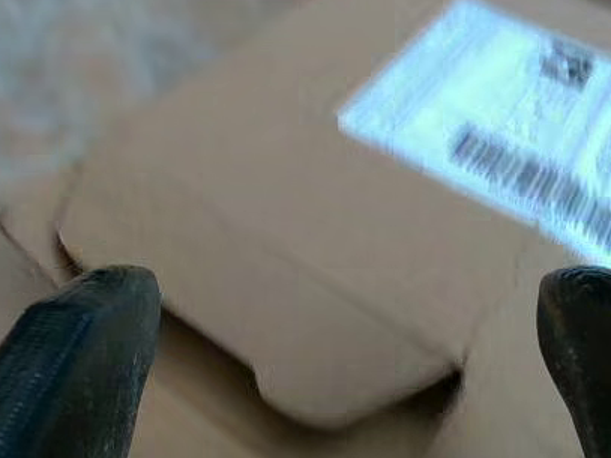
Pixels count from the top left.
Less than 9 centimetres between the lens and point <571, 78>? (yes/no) no
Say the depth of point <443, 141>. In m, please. 0.180 metres
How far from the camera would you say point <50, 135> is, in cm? 18.4 centimetres
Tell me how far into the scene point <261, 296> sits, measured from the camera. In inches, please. 5.6 inches
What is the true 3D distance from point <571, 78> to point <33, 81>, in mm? 186 millimetres
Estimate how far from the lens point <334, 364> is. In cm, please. 13.2 centimetres
